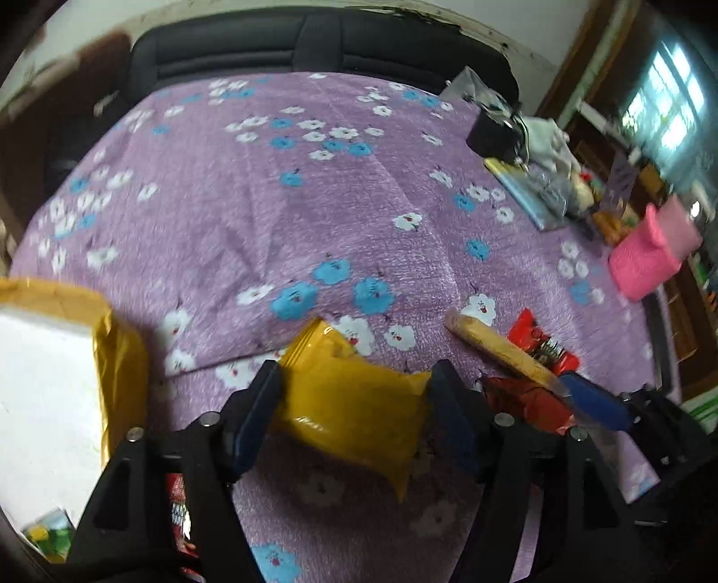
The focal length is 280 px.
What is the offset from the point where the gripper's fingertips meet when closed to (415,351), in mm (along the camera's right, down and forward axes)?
(32, -5, 13)

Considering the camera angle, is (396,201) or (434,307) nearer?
(434,307)

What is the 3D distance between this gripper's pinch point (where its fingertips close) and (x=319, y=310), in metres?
0.033

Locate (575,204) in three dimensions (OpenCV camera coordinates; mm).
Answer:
(260, -108, 236)

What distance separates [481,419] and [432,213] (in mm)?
151

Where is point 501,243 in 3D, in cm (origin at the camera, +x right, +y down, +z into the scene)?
(11.9, -4.3, 20.2)

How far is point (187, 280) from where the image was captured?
13.8cm

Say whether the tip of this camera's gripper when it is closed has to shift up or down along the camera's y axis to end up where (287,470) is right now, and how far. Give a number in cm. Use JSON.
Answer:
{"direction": "down", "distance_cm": 4.7}

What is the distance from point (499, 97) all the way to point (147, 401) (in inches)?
53.78

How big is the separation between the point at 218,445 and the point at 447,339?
4.97 inches

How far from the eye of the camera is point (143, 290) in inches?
5.06

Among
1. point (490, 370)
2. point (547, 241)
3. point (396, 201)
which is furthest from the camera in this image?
point (547, 241)

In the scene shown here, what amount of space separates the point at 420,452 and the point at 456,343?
6.4 cm

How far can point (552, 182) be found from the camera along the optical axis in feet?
0.742

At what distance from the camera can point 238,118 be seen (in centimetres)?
23.1

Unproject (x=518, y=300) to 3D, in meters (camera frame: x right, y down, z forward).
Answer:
(0.118, 0.004, 0.175)

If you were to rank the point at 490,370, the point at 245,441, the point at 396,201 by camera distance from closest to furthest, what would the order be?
the point at 245,441 < the point at 490,370 < the point at 396,201

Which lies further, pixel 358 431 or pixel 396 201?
pixel 396 201

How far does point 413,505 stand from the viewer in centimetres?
10.7

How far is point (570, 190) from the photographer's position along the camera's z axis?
220 millimetres

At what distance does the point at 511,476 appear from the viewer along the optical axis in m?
0.049

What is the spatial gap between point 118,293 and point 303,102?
278 mm

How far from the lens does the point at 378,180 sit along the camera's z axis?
8.21 inches

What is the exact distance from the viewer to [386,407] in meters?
0.106

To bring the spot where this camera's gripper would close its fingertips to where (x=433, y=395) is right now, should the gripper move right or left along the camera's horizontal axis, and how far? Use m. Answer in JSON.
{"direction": "right", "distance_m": 0.031}

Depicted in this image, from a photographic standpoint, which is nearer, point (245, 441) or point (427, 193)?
point (245, 441)

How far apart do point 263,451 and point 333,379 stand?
52 millimetres
